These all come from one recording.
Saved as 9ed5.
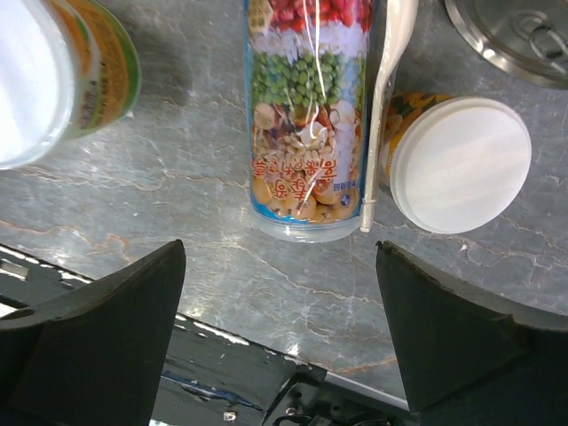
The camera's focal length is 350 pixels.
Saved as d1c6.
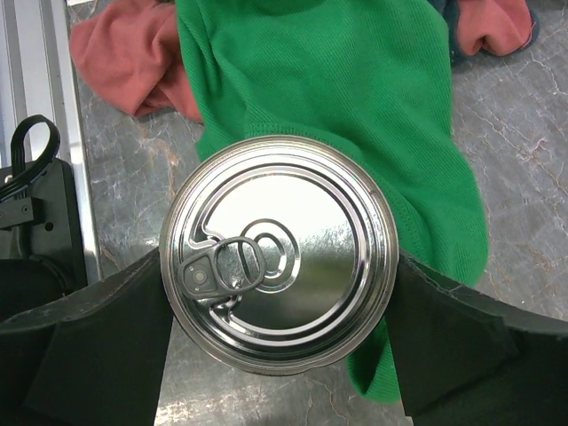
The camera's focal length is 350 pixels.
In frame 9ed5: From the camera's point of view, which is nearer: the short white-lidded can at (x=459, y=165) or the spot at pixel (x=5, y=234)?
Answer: the short white-lidded can at (x=459, y=165)
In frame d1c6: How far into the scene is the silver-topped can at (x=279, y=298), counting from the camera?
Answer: ~0.120m
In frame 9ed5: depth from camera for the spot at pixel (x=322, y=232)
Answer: ~0.178m
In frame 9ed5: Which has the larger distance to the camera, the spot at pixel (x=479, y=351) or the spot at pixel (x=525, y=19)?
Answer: the spot at pixel (x=525, y=19)
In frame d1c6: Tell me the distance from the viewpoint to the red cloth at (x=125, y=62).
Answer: ~0.226m
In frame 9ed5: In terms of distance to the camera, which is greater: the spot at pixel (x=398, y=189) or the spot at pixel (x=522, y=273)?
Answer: the spot at pixel (x=522, y=273)
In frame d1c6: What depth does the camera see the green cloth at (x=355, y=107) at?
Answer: ~0.198m
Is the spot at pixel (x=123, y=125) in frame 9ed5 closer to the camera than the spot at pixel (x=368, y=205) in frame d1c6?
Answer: no
